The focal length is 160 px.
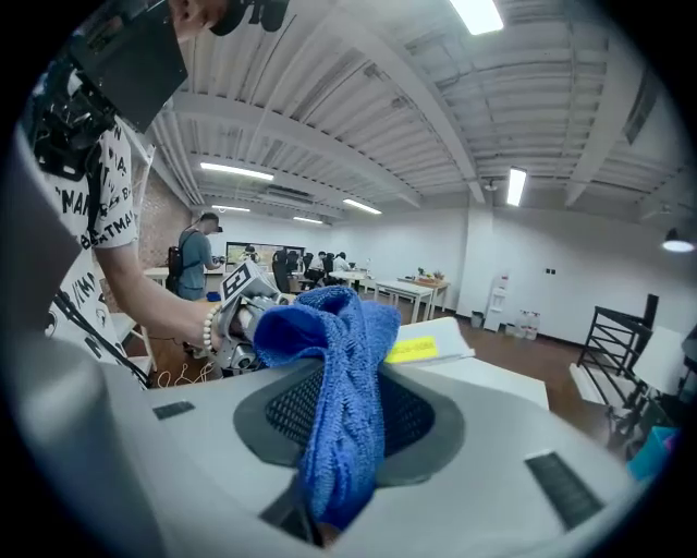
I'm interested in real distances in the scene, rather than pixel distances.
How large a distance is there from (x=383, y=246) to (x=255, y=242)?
13.997 feet

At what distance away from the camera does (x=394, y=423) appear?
68 millimetres

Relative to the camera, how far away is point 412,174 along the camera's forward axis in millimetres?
3014

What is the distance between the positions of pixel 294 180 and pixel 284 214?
2.14 metres

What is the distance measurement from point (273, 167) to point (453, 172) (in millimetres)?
3645

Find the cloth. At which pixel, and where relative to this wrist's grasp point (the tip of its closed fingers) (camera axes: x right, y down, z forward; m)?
[340, 371], offset (0.001, -0.001, -0.024)

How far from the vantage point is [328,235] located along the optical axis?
19.285 feet

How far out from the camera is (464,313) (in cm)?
325.6

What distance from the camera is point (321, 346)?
96mm

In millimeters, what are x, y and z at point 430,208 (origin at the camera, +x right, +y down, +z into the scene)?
(2126, -1784, 3896)

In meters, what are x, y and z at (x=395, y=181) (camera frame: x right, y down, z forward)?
(0.991, -2.060, 3.203)

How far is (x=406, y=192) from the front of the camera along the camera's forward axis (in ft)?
11.65

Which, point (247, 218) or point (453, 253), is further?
point (247, 218)

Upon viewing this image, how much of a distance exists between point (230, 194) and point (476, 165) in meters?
5.62

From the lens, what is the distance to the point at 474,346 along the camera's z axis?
84.85 inches

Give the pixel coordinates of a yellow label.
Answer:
(414, 350)

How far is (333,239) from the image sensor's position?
592.8 cm

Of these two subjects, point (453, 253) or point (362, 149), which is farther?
point (453, 253)
